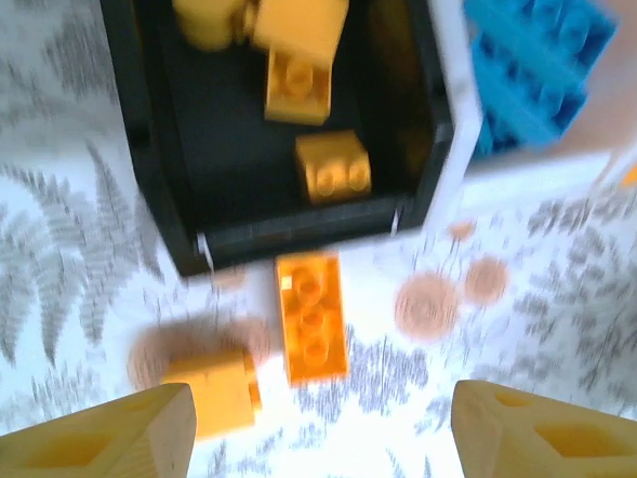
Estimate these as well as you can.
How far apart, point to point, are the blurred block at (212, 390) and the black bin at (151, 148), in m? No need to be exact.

0.11 metres

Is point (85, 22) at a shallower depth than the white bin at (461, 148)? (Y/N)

N

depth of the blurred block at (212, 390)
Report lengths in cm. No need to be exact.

19 centimetres

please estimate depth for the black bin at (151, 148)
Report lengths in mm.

145 millimetres

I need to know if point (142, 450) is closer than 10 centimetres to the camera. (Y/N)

Y

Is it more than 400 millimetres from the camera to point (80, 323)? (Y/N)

N

